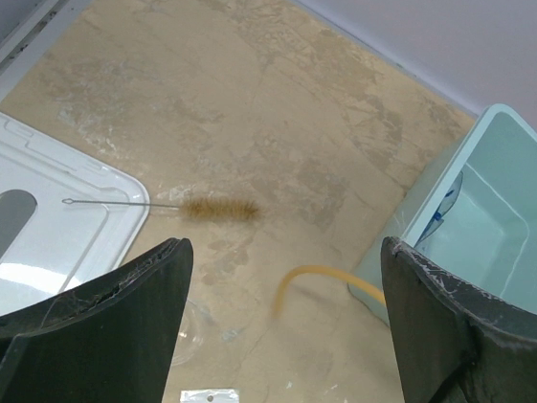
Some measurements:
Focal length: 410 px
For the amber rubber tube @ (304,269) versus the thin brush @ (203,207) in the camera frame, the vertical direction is down.
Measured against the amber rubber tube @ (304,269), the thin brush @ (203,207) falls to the left in the image.
